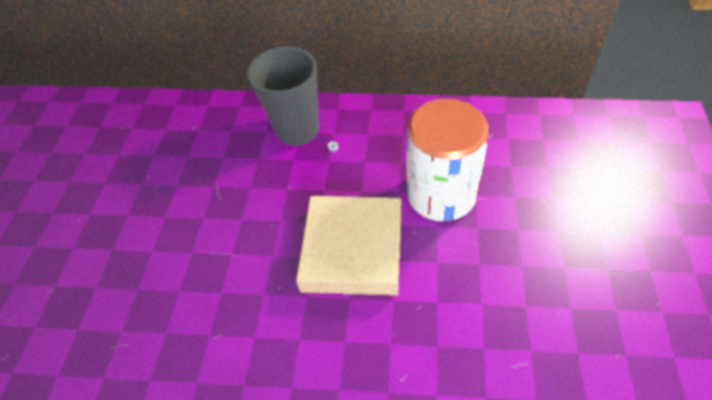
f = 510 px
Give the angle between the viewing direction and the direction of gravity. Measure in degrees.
35°

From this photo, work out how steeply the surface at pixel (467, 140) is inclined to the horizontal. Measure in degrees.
1°

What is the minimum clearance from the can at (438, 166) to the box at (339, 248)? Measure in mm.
12 mm

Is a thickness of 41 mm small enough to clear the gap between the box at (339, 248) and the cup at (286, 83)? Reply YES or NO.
YES

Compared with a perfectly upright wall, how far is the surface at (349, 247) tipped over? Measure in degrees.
90°

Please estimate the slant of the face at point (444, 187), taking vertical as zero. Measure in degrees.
0°

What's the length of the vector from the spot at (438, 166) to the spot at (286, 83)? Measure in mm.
233 mm

